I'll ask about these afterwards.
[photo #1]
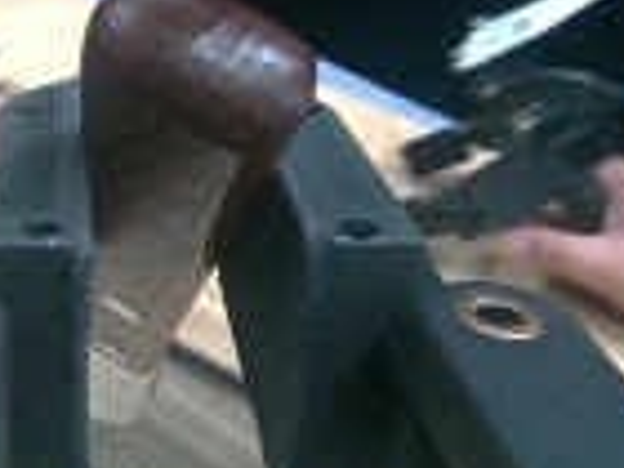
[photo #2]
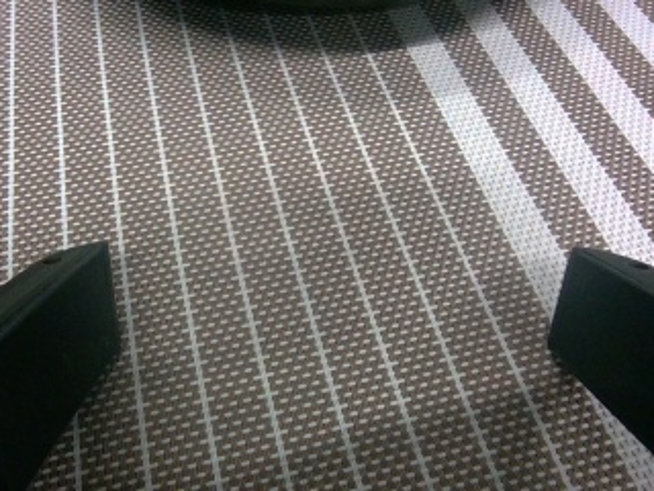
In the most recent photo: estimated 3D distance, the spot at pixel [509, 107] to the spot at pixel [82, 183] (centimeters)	11.6
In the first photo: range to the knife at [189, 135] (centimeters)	8.4
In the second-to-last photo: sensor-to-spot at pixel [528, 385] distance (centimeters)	7.0
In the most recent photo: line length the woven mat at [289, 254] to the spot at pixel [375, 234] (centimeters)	2.1
